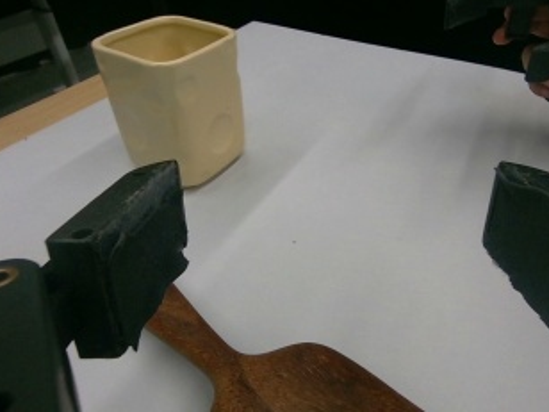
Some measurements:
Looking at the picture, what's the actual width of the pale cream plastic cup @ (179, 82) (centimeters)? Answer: Around 10.0 centimeters across.
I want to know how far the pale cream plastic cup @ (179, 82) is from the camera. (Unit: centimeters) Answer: The pale cream plastic cup @ (179, 82) sits about 25.6 centimeters away.
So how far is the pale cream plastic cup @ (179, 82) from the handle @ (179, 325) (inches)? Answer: Best guess: 6.0 inches.
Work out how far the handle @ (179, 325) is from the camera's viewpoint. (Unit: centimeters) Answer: Approximately 20.3 centimeters.
